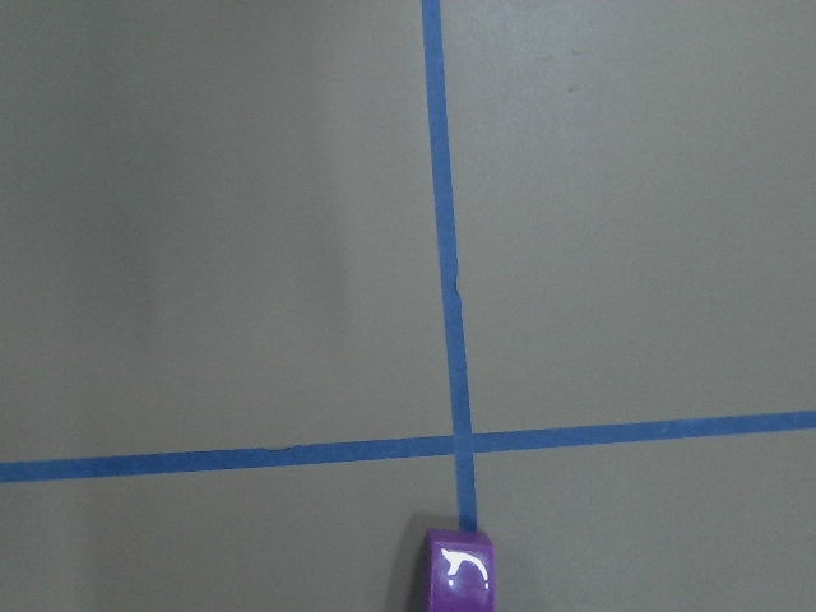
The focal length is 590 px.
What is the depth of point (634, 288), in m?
0.32
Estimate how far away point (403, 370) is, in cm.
31.2
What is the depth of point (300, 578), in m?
0.30
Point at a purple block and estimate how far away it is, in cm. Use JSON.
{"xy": [463, 564], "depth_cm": 28.4}
